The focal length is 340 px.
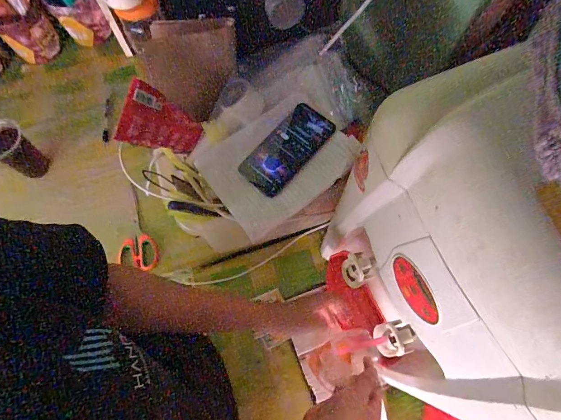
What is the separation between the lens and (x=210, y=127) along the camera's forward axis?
530 millimetres

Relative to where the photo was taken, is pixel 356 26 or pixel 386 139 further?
pixel 356 26

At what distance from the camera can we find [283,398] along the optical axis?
611mm

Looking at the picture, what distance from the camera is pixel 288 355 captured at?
64.1cm

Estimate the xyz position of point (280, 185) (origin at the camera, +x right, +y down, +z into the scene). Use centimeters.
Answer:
(-0.1, -3.7, 51.2)

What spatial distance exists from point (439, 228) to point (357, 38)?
36.6 cm

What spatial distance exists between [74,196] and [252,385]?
0.57 meters

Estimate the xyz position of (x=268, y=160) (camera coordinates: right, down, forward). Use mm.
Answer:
(-18, -77, 520)

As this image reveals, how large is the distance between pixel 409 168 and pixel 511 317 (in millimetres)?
120

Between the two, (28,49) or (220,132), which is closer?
(220,132)

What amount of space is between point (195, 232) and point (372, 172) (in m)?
0.46

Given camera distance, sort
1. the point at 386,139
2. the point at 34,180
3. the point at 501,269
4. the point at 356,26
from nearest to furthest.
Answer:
the point at 501,269
the point at 386,139
the point at 356,26
the point at 34,180

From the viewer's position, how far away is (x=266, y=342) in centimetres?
64.4

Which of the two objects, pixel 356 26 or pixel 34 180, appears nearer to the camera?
pixel 356 26

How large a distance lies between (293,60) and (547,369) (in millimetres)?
482

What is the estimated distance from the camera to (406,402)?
638 mm

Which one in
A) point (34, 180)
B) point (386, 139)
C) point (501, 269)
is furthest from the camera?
point (34, 180)

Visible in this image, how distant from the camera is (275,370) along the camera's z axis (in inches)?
24.86

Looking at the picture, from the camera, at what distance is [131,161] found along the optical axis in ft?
2.47

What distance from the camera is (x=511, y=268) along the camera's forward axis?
215mm

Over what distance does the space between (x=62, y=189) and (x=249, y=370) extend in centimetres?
57.0

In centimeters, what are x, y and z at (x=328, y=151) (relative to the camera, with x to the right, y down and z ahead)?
(7.3, -8.9, 50.8)

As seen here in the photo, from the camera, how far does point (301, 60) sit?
52.8 centimetres
